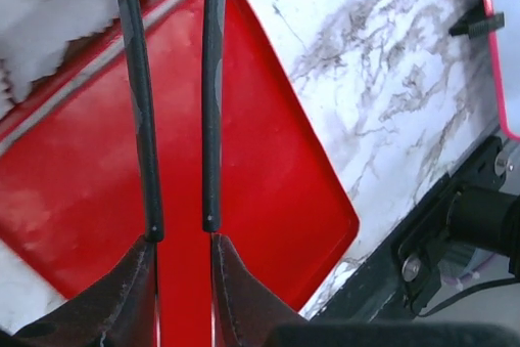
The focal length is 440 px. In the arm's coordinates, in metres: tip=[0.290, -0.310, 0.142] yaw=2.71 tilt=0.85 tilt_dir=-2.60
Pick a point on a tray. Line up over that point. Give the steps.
Tray: at (56, 196)
Where the gripper would land: (73, 184)
Gap right in the image ≈ -0.010 m
Gap up in the image ≈ -0.006 m
Image right, in the arm's axes = (cos(yaw), sin(yaw)) = (cos(2.71), sin(2.71)) = (-0.908, 0.418)
Image up, in the arm's axes = (-sin(yaw), cos(yaw)) = (-0.418, -0.908)
Move = gap right × image right + gap up × image up = -0.010 × (-0.908, 0.418) + (-0.006) × (-0.418, -0.908) = (0.012, 0.001) m
New position = tip + move = (0.290, -0.310) + (0.012, 0.001) = (0.302, -0.309) m
Length of the move = √(0.012² + 0.001²) = 0.012 m
Lined up already (within 0.02 m)? 0.012 < 0.02, so yes
